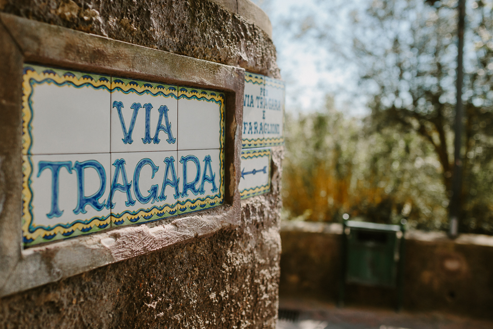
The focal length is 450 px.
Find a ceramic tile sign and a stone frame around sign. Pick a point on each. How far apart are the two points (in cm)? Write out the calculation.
Ceramic tile sign: at (115, 152), depth ≈ 123.8 cm
Stone frame around sign: at (8, 148), depth ≈ 104.9 cm
Difference in the image plane ≈ 20.4 cm
Depth difference = 123.8 − 104.9 = 18.9 cm
Distance = √(difference in the image plane² + depth difference²) = √(20.4² + 18.9²) = 27.8 cm
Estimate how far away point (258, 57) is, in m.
1.717
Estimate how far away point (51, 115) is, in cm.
112.4
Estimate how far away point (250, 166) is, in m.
1.700
